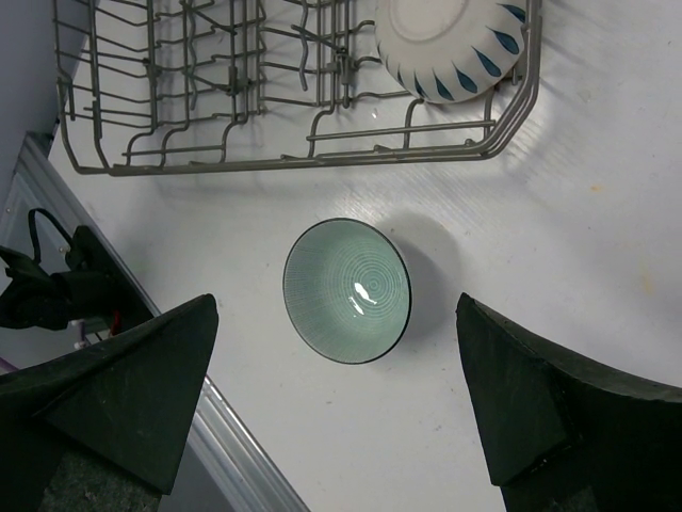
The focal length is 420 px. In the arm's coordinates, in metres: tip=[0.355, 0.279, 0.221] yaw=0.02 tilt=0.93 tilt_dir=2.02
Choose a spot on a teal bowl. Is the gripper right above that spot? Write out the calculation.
Teal bowl: pixel (346, 280)
Where the gripper would land: (476, 264)
Offset right in the picture ≈ -0.106 m
Offset up in the picture ≈ -0.017 m
Picture right, in the arm's axes = (cos(yaw), sin(yaw)) = (cos(0.02), sin(0.02)) = (1.000, 0.020)
Picture up, in the arm's axes = (-sin(yaw), cos(yaw)) = (-0.020, 1.000)
Move = offset right × picture right + offset up × picture up = -0.106 × (1.000, 0.020) + (-0.017) × (-0.020, 1.000) = (-0.106, -0.019) m
Target = tip + move = (0.355, 0.279) + (-0.106, -0.019) = (0.249, 0.260) m
Distance to move = √((-0.106)² + (-0.019)²) = 0.108 m
Lined up (within 0.02 m)? 0.108 ≥ 0.02, so no
